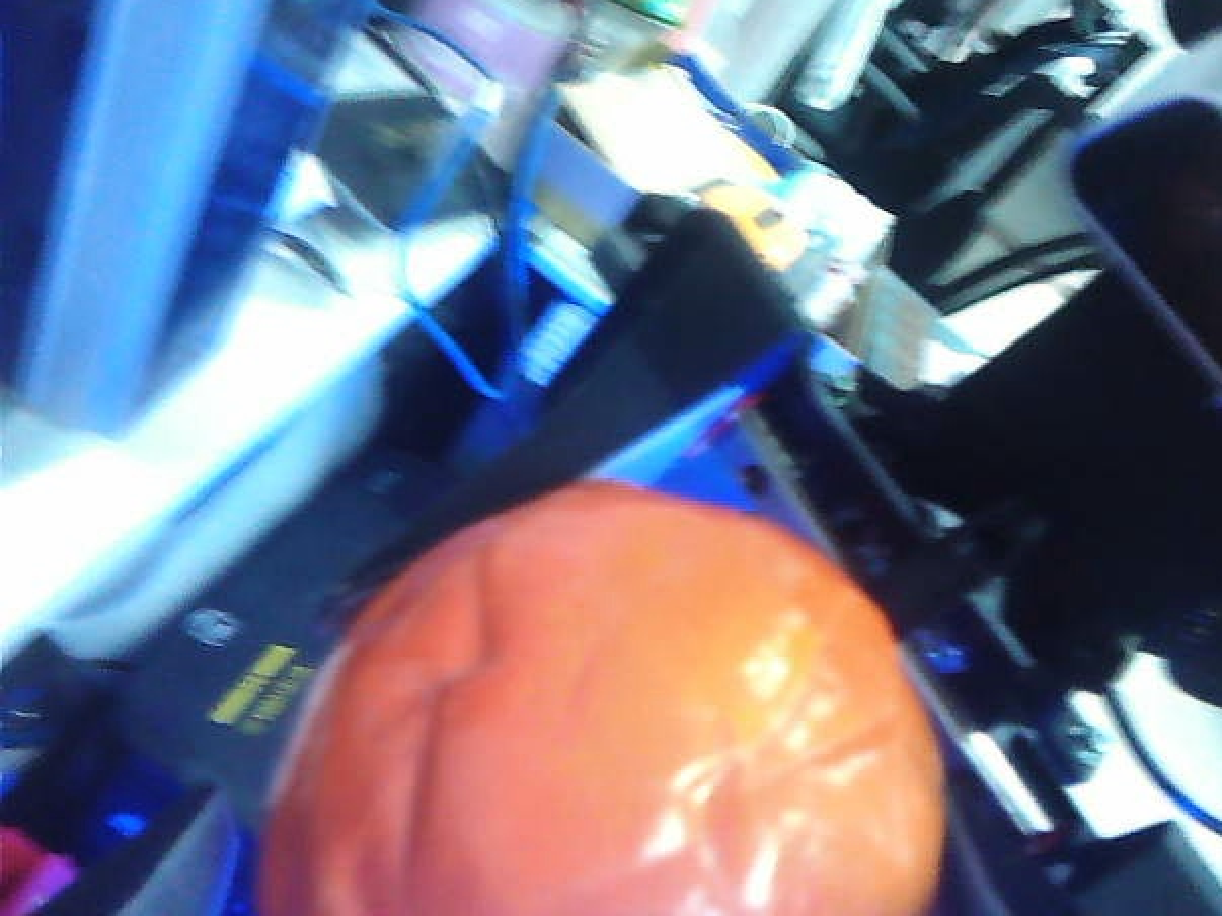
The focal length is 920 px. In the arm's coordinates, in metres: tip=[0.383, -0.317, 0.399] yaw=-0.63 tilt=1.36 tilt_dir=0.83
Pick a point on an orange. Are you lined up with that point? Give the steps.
Orange: at (608, 714)
Spot straight below the gripper: (576, 800)
Error right in the image: about -0.006 m, ignoring height (the point only appears right of the landing spot because of the viewpoint)
Error up in the image: about -0.003 m
Image right, in the arm's axes = (cos(yaw), sin(yaw)) = (cos(-0.63), sin(-0.63)) = (0.808, -0.589)
Image up, in the arm's axes = (-sin(yaw), cos(yaw)) = (0.589, 0.808)
Move = error right * image right + error up * image up = -0.006 * (0.808, -0.589) + (-0.003) * (0.589, 0.808) = (-0.007, 0.001) m
Goal = tip + move = (0.383, -0.317) + (-0.007, 0.001) = (0.376, -0.316) m
Length of the move = sqrt((-0.007)^2 + 0.001^2) = 0.007 m
Lined up (within 0.02 m)? 0.007 < 0.02, so yes
